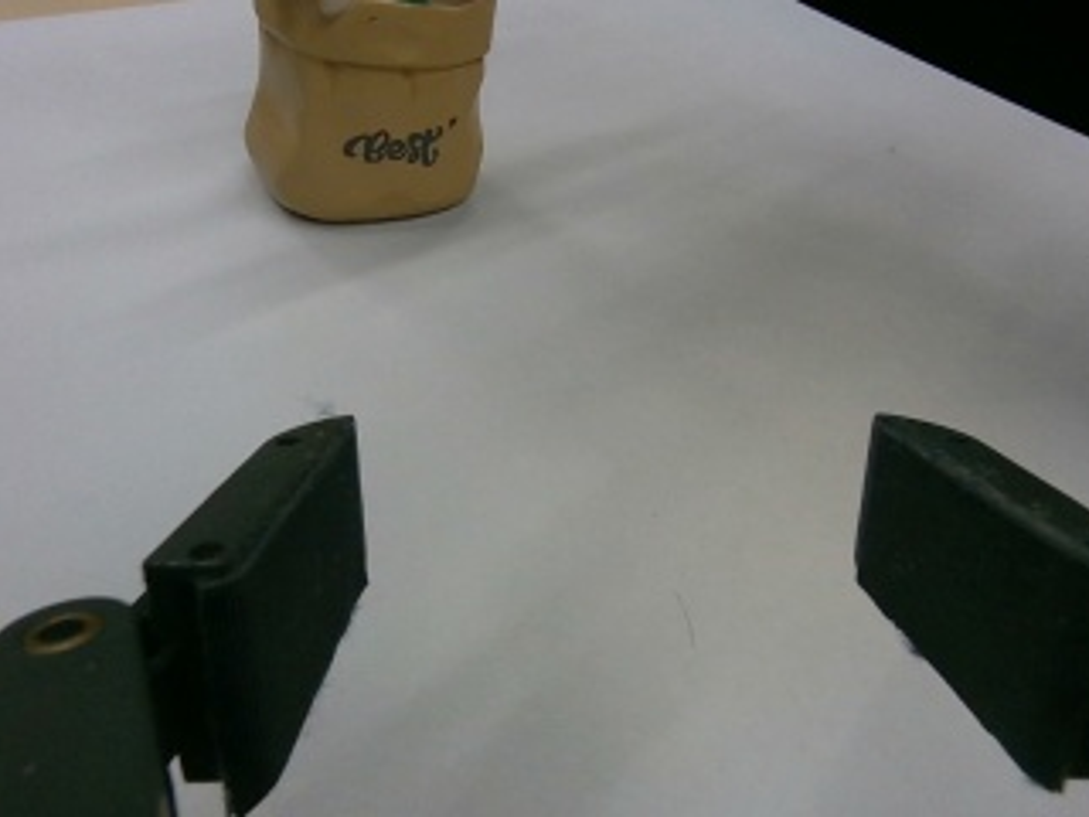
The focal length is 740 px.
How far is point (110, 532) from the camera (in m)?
0.168
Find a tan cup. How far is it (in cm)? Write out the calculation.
Position in the image: (369, 110)
Endpoints: (250, 112), (478, 112)
Apparent size = 478 - 250 = 228 px
True size ~ 7.6 cm
Depth = focal length * true size / apparent size = 740 * 7.6 / 228 = 24.7 cm
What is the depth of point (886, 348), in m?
0.271
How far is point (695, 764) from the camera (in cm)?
15.6
